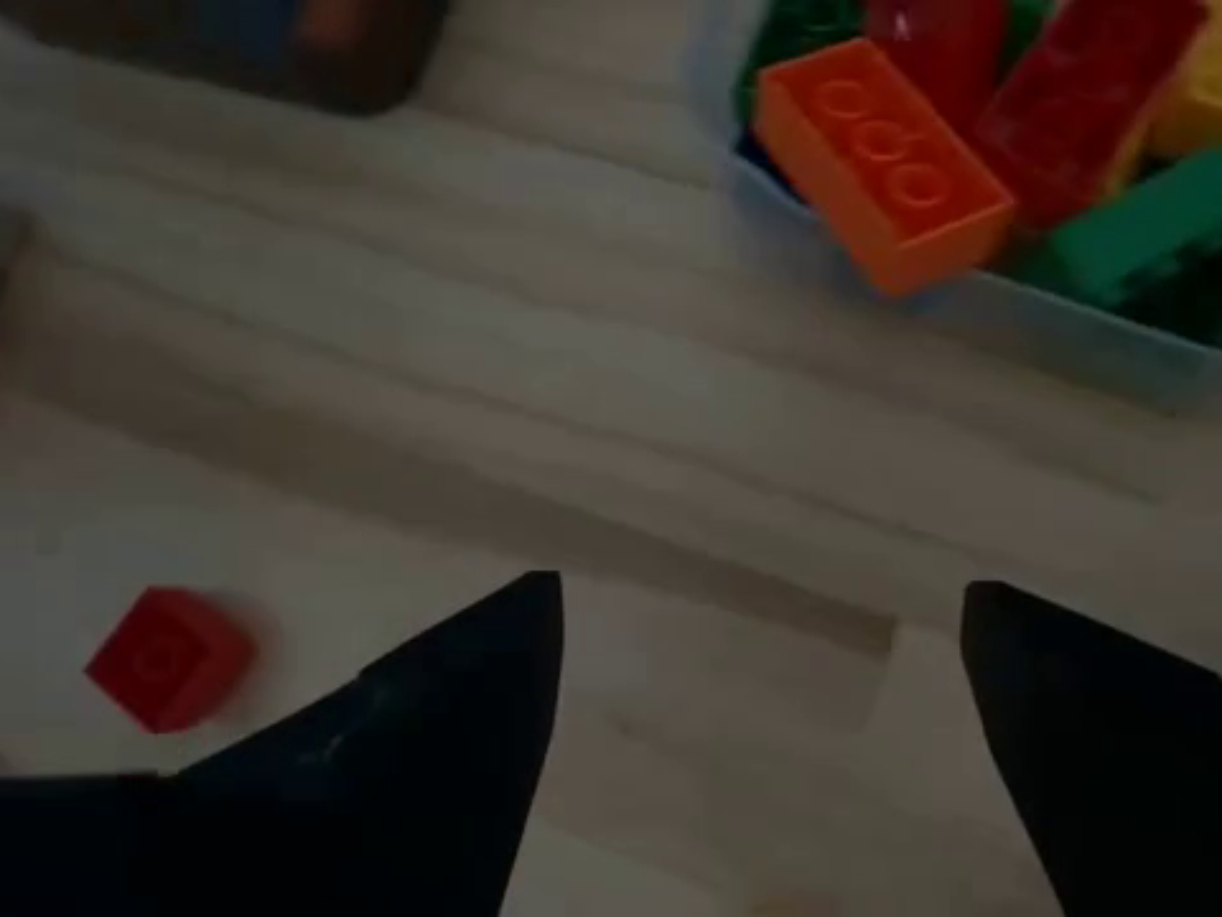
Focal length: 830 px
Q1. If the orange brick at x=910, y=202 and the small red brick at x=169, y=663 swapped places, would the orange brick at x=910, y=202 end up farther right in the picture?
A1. no

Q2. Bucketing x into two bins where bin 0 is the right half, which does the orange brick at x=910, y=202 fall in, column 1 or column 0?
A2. column 0

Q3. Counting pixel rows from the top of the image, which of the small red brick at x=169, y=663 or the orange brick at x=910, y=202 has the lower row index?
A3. the orange brick

